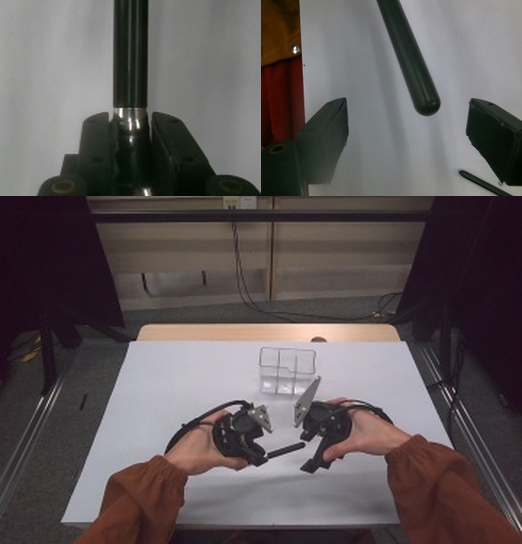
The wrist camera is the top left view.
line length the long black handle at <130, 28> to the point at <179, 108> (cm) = 11
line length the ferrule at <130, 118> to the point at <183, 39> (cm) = 13
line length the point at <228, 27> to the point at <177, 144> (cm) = 15
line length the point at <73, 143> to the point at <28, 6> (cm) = 9
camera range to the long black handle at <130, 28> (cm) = 8
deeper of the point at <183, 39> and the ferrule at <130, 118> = point at <183, 39>
